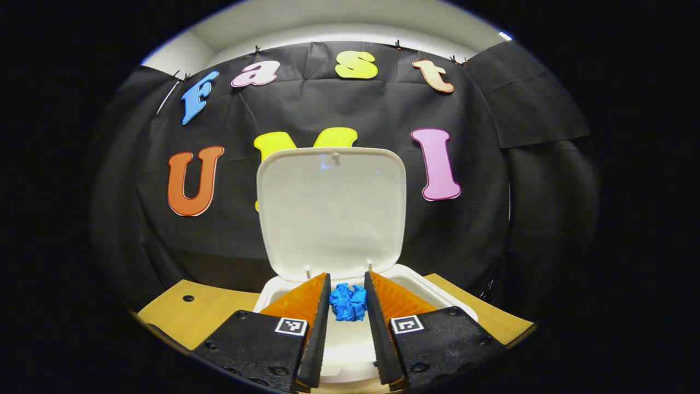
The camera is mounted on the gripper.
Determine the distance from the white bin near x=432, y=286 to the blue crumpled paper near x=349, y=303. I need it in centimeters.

Approximately 11.3cm

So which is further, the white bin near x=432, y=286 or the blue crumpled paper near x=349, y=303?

The white bin

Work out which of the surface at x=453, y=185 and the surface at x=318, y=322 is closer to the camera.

The surface at x=318, y=322

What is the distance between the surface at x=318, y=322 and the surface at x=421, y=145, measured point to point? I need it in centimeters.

Approximately 68.1cm

